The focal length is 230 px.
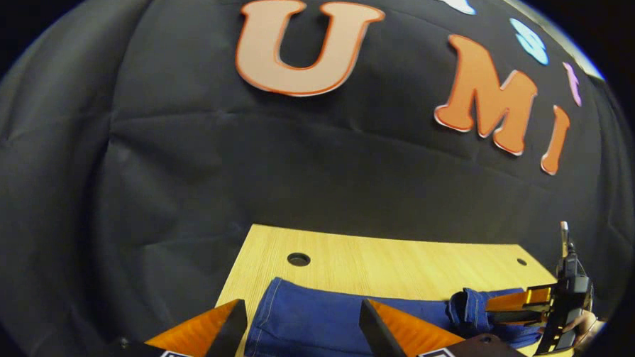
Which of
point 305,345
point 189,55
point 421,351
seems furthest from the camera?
point 189,55

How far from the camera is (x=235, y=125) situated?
486 mm

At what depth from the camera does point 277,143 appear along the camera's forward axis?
0.515m

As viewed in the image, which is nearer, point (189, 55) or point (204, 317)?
point (204, 317)

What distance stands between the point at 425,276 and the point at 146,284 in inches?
31.36

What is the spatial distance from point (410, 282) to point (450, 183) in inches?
12.74

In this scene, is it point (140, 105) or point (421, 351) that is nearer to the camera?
point (421, 351)

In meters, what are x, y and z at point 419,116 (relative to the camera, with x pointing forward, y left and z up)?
(0.483, -0.241, 0.171)

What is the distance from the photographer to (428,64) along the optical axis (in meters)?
0.418

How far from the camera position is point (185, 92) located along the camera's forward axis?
40.2 centimetres

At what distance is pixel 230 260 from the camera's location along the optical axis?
0.619m

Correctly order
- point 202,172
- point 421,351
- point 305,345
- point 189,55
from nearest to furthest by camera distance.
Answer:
point 421,351 → point 305,345 → point 189,55 → point 202,172

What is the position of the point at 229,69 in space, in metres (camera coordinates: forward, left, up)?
(0.421, 0.183, 0.279)

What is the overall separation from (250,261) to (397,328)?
1.443 feet

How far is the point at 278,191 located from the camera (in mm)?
574

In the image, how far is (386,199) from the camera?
1.931 ft

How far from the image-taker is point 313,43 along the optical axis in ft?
1.345

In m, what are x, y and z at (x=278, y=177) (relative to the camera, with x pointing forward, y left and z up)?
(0.556, 0.096, 0.003)

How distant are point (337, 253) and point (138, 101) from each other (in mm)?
642

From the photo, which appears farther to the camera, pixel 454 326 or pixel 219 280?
pixel 219 280

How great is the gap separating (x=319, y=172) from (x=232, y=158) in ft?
0.707

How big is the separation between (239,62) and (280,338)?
1.964ft

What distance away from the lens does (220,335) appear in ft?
0.267
